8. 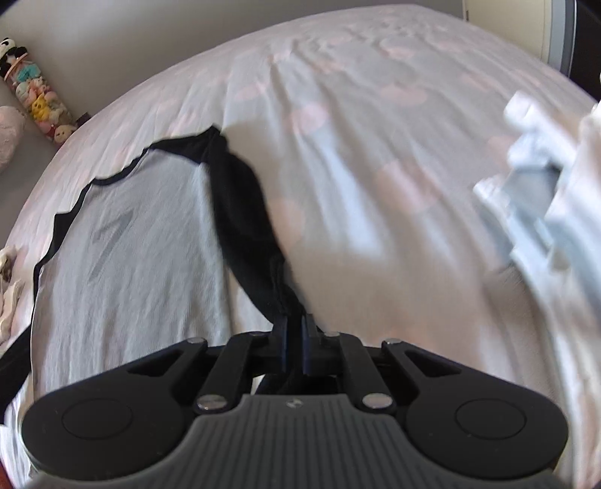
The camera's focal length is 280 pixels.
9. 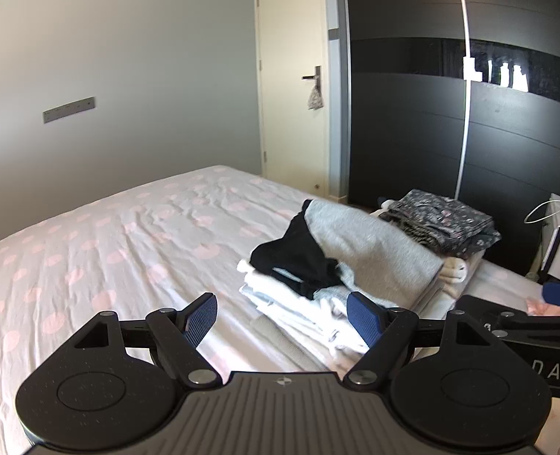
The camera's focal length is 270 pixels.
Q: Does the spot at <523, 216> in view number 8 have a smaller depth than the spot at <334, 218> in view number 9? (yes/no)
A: Yes.
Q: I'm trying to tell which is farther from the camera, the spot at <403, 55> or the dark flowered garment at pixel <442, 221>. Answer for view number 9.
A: The spot at <403, 55>.
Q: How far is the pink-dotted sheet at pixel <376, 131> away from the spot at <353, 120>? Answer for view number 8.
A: Approx. 1.5 inches.
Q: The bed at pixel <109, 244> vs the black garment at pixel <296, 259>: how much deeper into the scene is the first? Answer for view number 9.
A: Approx. 14.7 inches.
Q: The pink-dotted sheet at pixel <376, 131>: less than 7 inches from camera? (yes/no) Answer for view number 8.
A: No.
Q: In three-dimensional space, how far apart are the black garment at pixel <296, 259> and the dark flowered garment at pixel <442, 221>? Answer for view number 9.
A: Approx. 13.7 inches.
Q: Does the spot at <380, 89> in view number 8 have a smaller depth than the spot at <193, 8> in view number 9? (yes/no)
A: Yes.
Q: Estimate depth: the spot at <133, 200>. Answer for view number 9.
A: Approx. 41.5 inches.
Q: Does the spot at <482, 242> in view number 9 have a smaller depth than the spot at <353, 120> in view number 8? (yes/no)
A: No.
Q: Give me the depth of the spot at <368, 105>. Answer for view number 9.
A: Approx. 61.9 inches.
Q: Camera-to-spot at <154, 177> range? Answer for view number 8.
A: Approx. 15.0 inches.
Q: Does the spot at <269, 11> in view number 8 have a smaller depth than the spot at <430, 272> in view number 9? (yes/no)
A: No.
